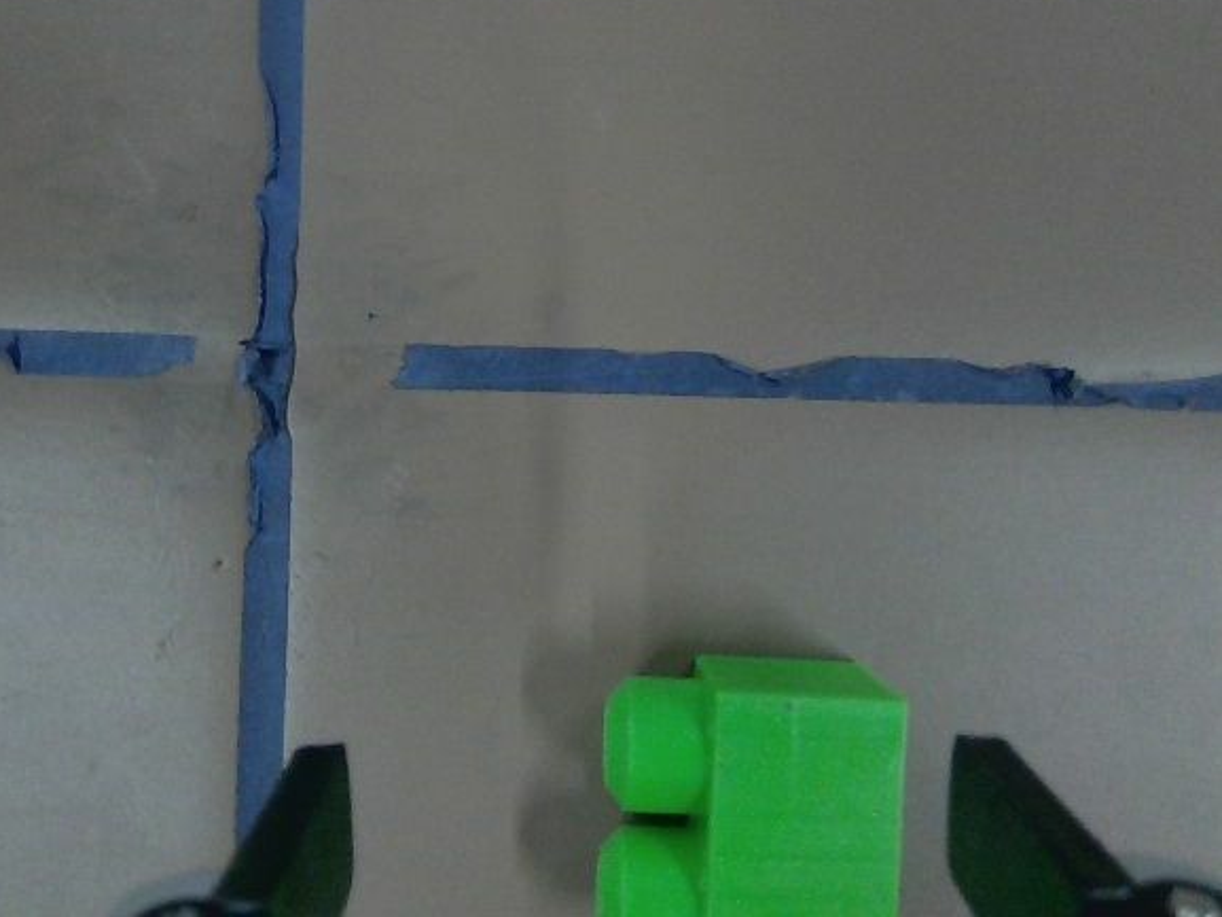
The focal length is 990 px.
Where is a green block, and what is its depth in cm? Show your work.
Location: (752, 769)
Edges: (608, 786), (903, 786)
Apparent span = 903 - 608 = 295 px
True span ≈ 5.7 cm
Distance from the camera = focal length × true span / apparent span = 990 × 5.7 / 295 = 19.1 cm
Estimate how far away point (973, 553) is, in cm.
22.4
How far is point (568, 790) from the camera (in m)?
0.222
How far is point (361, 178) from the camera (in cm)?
22.1
